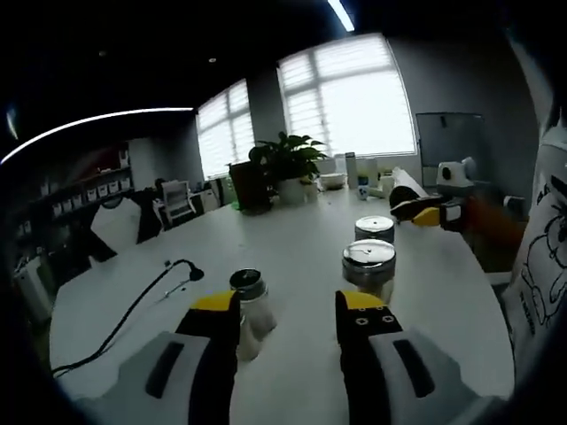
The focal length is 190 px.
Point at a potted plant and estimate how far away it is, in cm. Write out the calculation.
Pixel: (286, 159)
Endpoints: (271, 185), (298, 136)
Size in pixels = √((298 - 271)² + (185 - 136)²) = 56 px
True size ≈ 28.1 cm
Distance = focal length × true size / size in pixels = 190 × 28.1 / 56 = 95.3 cm
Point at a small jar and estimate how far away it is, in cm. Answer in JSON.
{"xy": [368, 258], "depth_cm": 15.6}
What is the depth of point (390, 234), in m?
0.207
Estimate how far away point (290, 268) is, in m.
0.383
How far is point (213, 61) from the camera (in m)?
1.777
